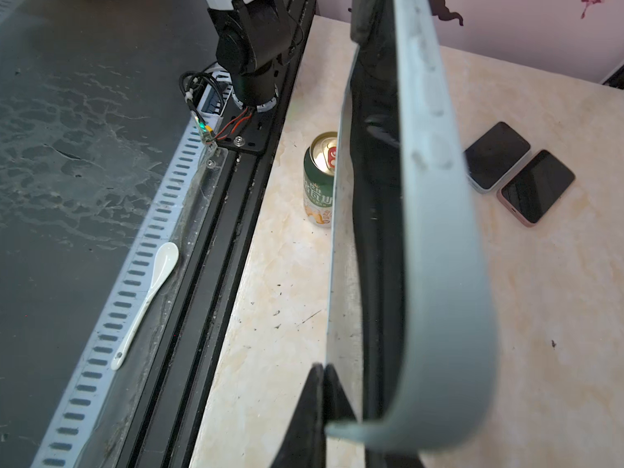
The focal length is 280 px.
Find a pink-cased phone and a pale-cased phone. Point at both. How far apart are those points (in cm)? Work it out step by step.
Pink-cased phone: at (536, 186), depth ≈ 45.5 cm
Pale-cased phone: at (495, 156), depth ≈ 46.7 cm
Offset across the image ≈ 7.9 cm
Depth offset = 46.7 - 45.5 = 1.2 cm
Total distance = √(offset across the image² + depth offset²) = √(7.9² + 1.2²) = 8.0 cm
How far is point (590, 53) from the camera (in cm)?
63.5
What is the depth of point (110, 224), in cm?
33.8
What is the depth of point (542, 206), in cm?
43.9
